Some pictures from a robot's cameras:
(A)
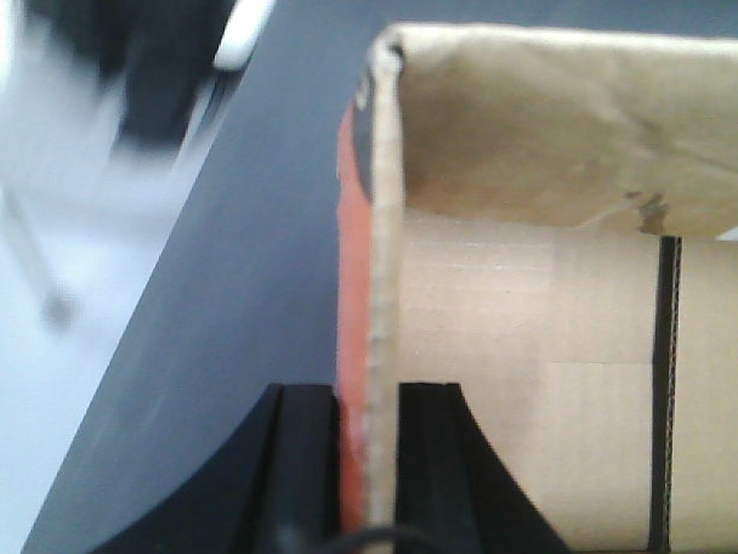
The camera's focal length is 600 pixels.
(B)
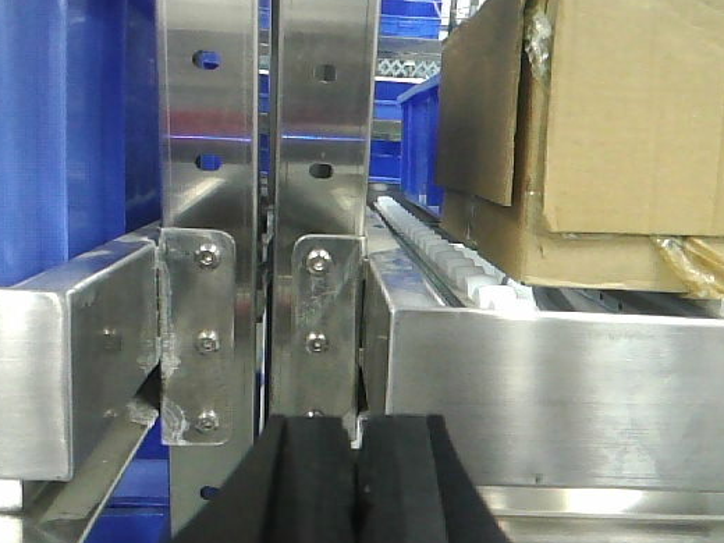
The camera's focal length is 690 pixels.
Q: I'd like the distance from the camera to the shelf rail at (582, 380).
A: Close to 26.0 cm.
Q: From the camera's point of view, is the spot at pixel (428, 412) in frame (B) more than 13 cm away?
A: Yes
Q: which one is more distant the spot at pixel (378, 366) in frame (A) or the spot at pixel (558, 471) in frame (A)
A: It's the spot at pixel (558, 471) in frame (A).
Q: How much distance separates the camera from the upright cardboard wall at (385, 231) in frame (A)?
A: The camera is 9.5 cm from the upright cardboard wall at (385, 231) in frame (A).
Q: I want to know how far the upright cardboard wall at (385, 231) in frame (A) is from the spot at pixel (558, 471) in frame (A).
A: 24.7 cm
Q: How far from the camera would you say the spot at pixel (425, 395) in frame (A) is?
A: Estimated at 10.0 cm.
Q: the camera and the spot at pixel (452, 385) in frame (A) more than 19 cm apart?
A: No
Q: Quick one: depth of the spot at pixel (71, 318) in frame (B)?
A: 24.0 cm from the camera.
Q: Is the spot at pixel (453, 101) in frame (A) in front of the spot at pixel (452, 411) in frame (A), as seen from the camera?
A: No
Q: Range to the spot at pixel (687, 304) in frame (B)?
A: Approximately 47.3 cm.
